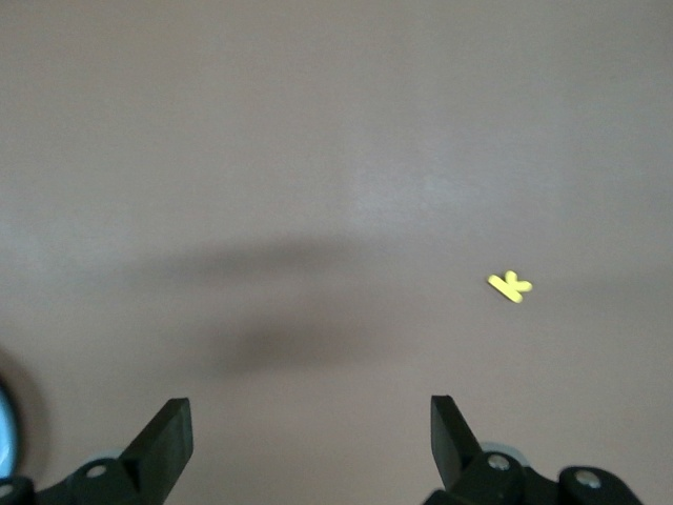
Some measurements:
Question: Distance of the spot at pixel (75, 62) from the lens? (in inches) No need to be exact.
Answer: 15 in

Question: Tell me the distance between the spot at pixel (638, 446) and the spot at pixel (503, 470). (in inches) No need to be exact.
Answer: 15 in

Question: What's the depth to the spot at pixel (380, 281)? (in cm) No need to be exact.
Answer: 37 cm

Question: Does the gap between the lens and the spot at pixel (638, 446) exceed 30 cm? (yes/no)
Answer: yes

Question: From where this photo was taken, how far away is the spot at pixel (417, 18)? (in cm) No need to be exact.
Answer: 36 cm

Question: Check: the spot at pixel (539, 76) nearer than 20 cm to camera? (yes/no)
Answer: no

